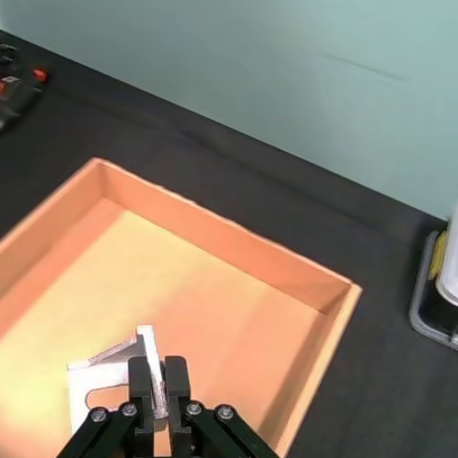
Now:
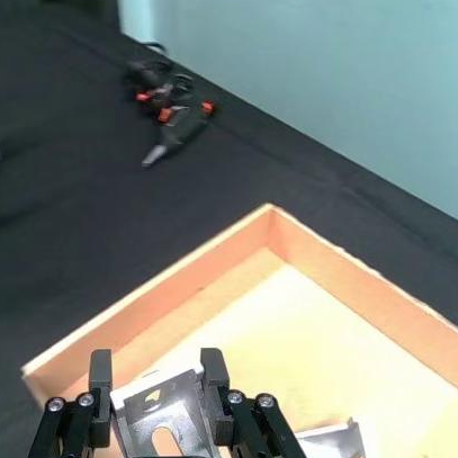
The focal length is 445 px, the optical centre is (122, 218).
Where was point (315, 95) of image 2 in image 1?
[155, 49]
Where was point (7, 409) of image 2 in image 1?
out of view
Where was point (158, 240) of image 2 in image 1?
[5, 212]
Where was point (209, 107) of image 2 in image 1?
[42, 74]
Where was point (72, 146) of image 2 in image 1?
out of view
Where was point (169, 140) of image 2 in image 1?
[5, 113]
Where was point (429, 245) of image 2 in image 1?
[243, 170]
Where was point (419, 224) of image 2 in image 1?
[234, 153]
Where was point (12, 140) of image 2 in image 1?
out of view
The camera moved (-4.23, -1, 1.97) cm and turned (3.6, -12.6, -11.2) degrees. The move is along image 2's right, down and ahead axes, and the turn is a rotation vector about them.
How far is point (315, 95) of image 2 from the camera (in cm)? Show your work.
Match in image 1: (155, 49)
Lens distortion: small
Corrected for the turn = (155, 49) rotated by (-3.6, 12.6, 11.2) degrees = (285, 92)
Parallax in x = 285 - 315 = -30 px
Pixels from centre = 285 - 122 = 163 px
Depth = (focal length * move right - pixels from centre * move ahead) / parallax = (445 * (-4.23) - 163 * 1.97) / (-30) = (-1882.35 - 321.11) / (-30) = -2203.46 / (-30) = 73.4 cm
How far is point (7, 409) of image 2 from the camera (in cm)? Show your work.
Match in image 1: out of view, so can't triangulate
Estimated depth ~ 26.3 cm
